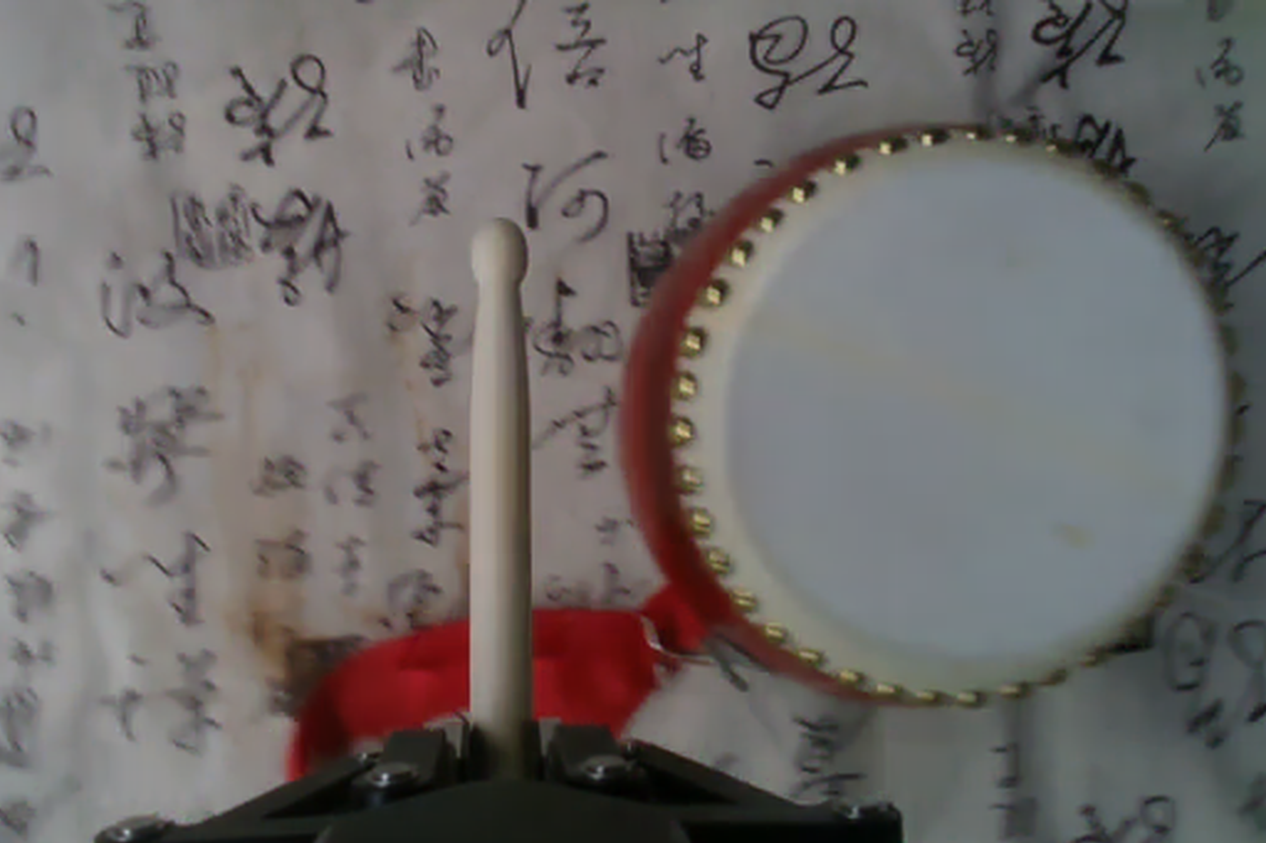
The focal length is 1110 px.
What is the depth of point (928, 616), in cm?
31.2
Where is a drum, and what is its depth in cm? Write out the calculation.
Location: (926, 396)
Edges: (903, 700), (955, 128)
Size in the image = sqrt((955 - 903)^2 + (700 - 128)^2) = 574 px
Actual size ≈ 16.2 cm
Depth = focal length * actual size / size in the image = 1110 * 16.2 / 574 = 31.3 cm
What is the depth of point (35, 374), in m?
0.417
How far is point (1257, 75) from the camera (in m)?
0.423
